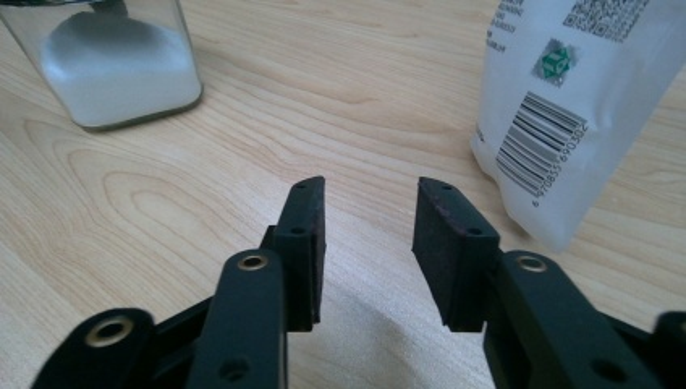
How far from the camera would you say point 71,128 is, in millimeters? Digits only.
192
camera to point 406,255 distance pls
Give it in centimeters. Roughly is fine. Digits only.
14
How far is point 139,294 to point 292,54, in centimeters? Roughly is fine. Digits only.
19
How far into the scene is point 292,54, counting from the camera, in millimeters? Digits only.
250
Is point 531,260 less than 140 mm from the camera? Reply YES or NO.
YES
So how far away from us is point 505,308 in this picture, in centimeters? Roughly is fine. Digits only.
6
